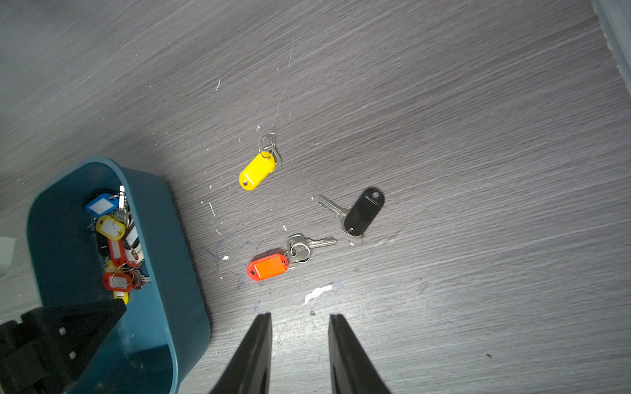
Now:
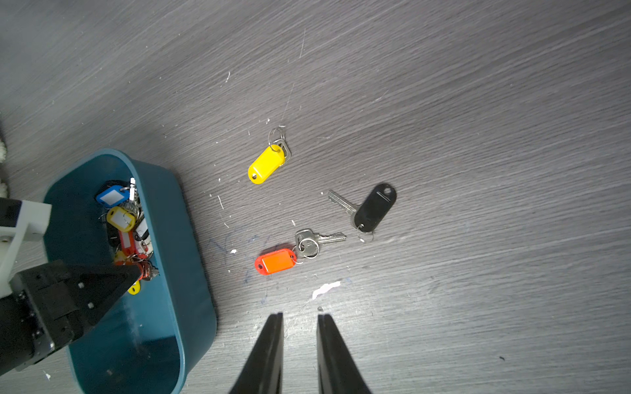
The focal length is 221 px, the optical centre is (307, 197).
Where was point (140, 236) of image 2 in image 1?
[130, 245]
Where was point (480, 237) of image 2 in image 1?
[465, 238]
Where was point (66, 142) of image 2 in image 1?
[53, 151]
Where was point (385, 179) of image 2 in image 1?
[373, 184]
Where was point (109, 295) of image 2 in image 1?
moved
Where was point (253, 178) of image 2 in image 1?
[244, 185]
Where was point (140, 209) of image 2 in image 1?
[130, 217]
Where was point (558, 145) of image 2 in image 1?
[534, 149]
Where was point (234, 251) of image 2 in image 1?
[226, 258]
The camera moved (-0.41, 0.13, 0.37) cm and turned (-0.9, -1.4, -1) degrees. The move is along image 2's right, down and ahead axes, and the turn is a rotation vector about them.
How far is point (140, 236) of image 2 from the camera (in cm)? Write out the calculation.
Same point in image 1: (130, 245)
Lens distortion: small
With the camera's turn undone = (130, 245) rotated by (0.9, 1.4, 1) degrees = (138, 238)
Disparity in x = 138 - 140 = -2 px, too small to triangulate
Depth by eye ≈ 28.4 cm
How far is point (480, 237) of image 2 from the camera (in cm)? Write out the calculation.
Same point in image 1: (465, 238)
Lens distortion: small
With the camera's turn undone = (465, 238) rotated by (0.9, 1.4, 1) degrees = (472, 238)
Disparity in x = 472 - 480 = -8 px, too small to triangulate
Depth by eye ≈ 19.0 cm
